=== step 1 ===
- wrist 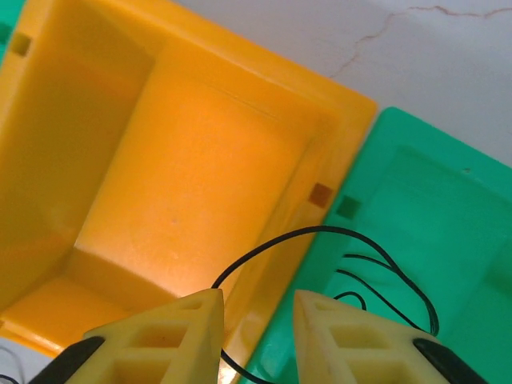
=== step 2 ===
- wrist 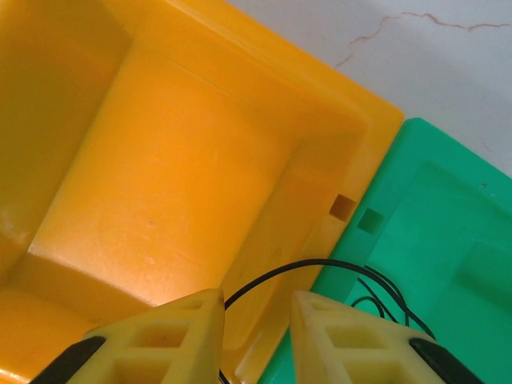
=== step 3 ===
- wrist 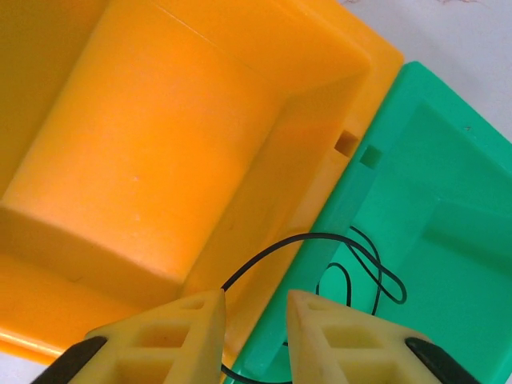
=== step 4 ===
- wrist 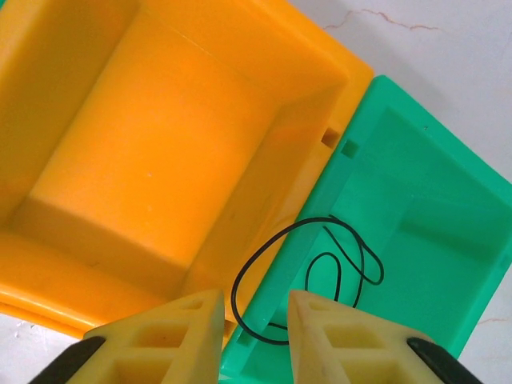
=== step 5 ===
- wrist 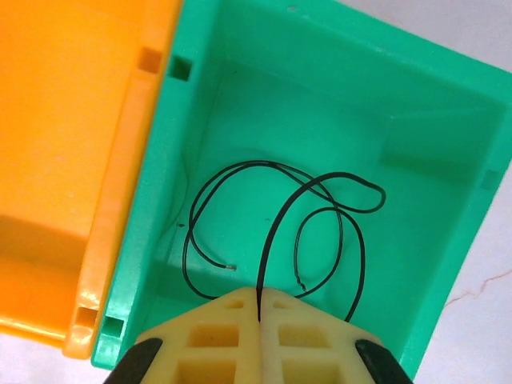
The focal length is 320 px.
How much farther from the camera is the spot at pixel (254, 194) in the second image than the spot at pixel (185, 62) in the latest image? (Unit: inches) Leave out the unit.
2.9
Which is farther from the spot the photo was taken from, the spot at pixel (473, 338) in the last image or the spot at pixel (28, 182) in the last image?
spot at pixel (473, 338) in the last image
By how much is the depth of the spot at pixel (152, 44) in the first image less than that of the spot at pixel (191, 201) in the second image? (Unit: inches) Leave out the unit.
1.5
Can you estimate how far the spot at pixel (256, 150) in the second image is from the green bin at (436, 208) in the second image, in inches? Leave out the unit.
4.2
